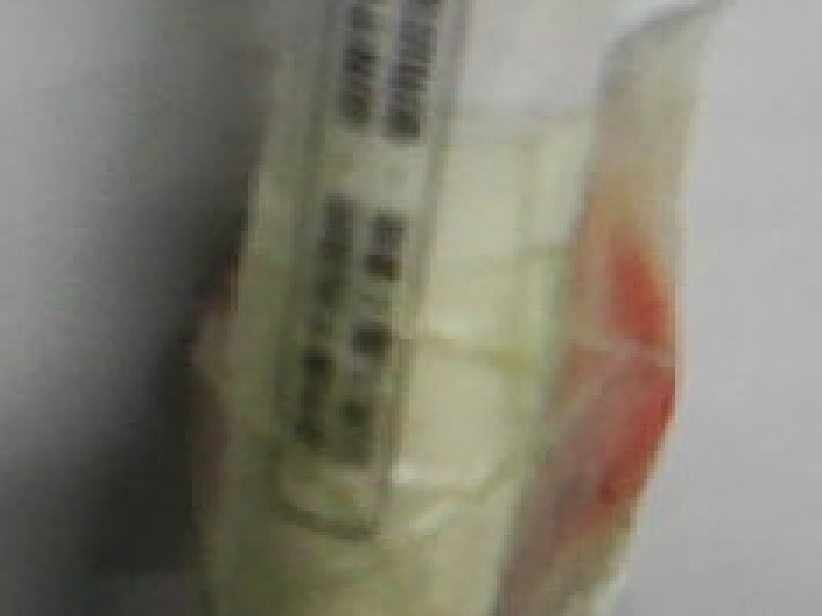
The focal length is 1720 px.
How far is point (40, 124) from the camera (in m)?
0.105
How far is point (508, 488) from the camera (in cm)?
8.4
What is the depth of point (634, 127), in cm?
10.8
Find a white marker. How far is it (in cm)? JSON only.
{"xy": [393, 348], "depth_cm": 7.8}
